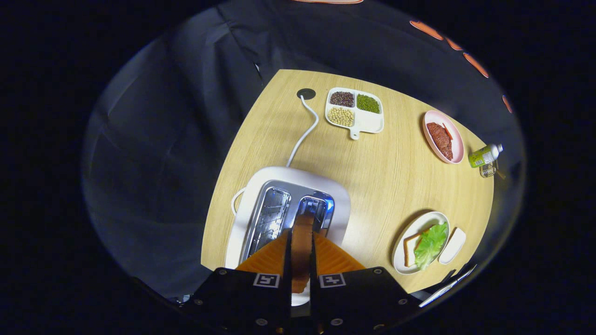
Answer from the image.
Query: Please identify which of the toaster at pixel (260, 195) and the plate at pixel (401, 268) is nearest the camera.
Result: The toaster.
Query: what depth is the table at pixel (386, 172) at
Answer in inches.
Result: 12.7 inches.
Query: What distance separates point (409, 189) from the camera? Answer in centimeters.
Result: 30.5 centimeters.
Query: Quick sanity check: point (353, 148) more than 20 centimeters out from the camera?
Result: Yes.
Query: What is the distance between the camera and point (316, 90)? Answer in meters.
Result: 0.401 meters.
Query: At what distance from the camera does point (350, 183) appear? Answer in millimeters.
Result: 326 millimeters.
